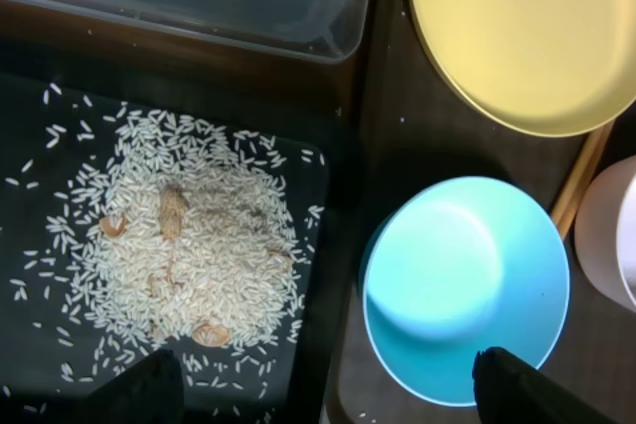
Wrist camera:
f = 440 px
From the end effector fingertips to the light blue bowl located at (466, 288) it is 0.193 meters.
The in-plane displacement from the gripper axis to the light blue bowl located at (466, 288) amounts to 0.087 meters to the right and 0.085 meters down.
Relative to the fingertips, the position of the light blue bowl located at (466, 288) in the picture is higher.
